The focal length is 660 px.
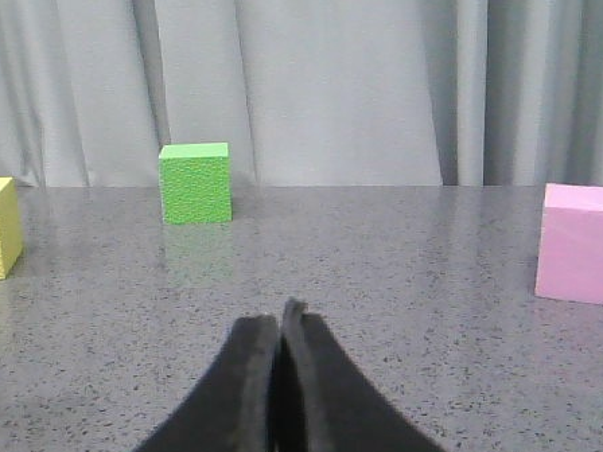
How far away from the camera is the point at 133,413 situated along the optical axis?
1.007 feet

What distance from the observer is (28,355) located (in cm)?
36.2

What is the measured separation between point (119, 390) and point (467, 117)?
48.4 cm

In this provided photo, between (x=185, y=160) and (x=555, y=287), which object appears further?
(x=185, y=160)

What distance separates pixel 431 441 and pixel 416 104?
24.71 inches

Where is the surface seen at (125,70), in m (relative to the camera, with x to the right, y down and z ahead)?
(-0.181, -0.160, 0.669)

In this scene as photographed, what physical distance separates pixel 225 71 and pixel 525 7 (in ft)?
1.01

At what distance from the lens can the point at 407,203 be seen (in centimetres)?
63.9

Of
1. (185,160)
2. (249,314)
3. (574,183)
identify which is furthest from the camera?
(574,183)

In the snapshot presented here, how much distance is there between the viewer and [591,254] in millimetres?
405

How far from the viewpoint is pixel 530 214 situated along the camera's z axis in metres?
0.60

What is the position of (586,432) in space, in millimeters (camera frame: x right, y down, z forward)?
(121, 88, 291)

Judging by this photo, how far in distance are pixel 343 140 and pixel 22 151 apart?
0.35 meters

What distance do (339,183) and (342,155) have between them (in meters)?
0.03

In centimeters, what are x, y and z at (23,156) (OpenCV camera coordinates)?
(-30.6, -7.6, 71.7)

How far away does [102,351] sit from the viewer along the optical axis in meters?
0.36

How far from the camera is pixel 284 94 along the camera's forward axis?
69.1cm

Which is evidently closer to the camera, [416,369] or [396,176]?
[416,369]

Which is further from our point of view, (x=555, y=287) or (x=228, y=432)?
(x=555, y=287)

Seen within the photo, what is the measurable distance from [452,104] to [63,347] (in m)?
0.48

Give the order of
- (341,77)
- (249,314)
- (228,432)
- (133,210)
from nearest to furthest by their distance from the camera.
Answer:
(228,432), (249,314), (133,210), (341,77)

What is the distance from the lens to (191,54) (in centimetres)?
65.5

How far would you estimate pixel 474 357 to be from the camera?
0.35m
